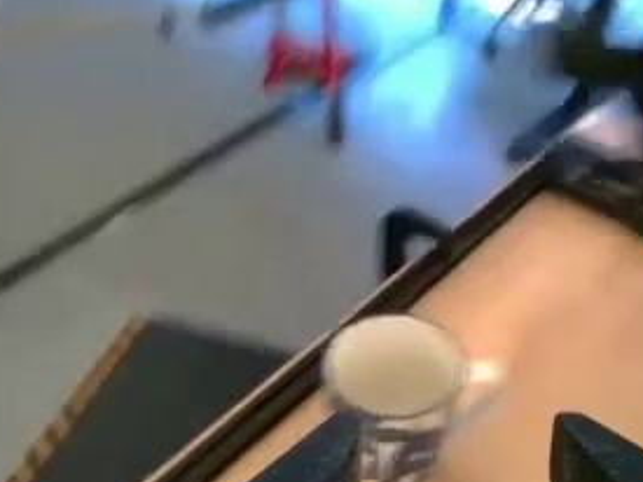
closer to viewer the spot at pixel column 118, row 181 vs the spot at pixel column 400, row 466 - The spot at pixel column 400, row 466.
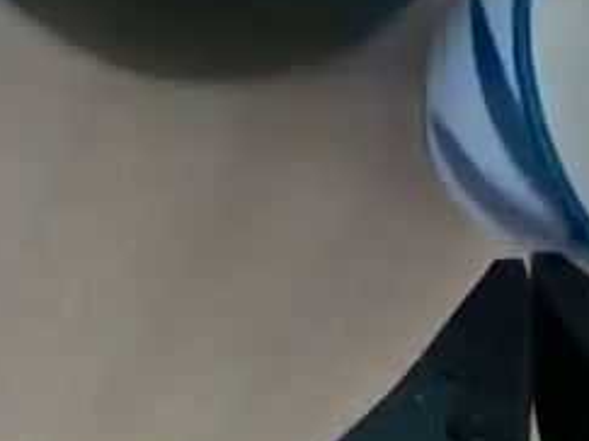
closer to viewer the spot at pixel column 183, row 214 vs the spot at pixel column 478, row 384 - The spot at pixel column 478, row 384.
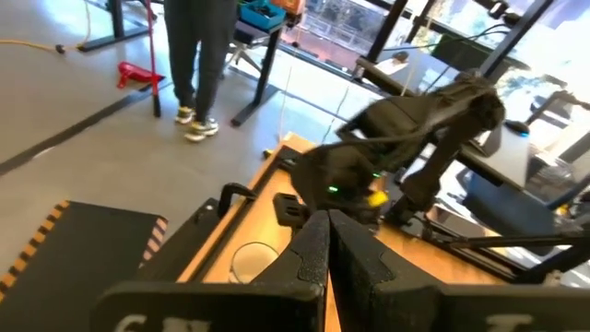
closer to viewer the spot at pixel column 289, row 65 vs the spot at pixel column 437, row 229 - The spot at pixel column 437, row 229.
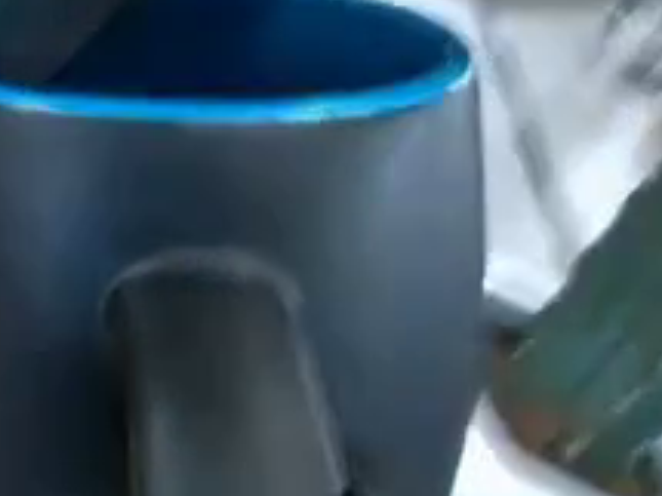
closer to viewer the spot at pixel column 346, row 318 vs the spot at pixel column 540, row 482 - The spot at pixel column 346, row 318.
